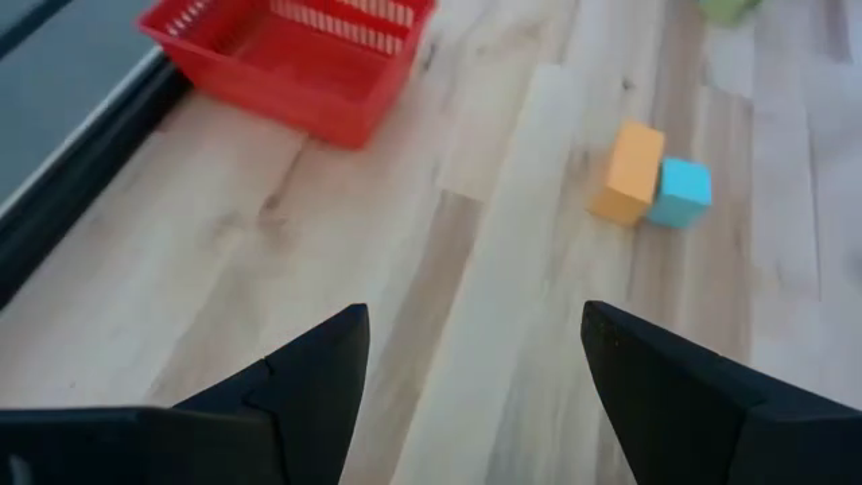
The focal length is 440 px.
> Lateral offset, tool tip to the light blue bar block @ [683, 194], in cm? Format: JSON Use signs: + is right.
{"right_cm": 14.1}
> Is the orange block @ [621, 202] sitting left or right of the fingertips? Format: JSON
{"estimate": "right"}
> Would the gripper still be short of the orange block @ [621, 202] after advancing 8 cm in the direction it points? Format: JSON
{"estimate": true}
